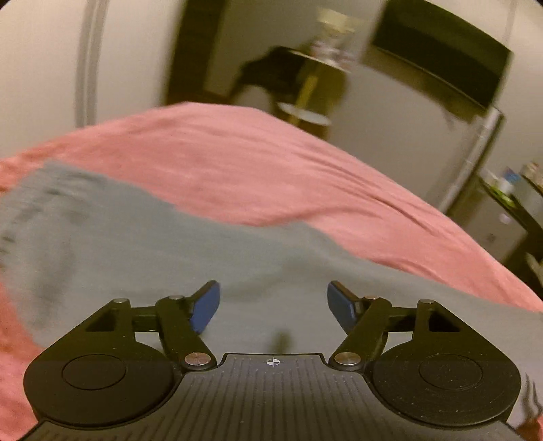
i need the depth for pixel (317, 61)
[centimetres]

Looks like 135 centimetres.

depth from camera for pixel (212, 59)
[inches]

It's 82 inches away.

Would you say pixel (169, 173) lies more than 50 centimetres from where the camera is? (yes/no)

No.

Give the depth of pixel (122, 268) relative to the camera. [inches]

I'd say 9 inches.

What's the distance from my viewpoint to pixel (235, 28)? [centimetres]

About 182 centimetres from the camera.

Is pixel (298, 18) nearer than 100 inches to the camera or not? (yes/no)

Yes.

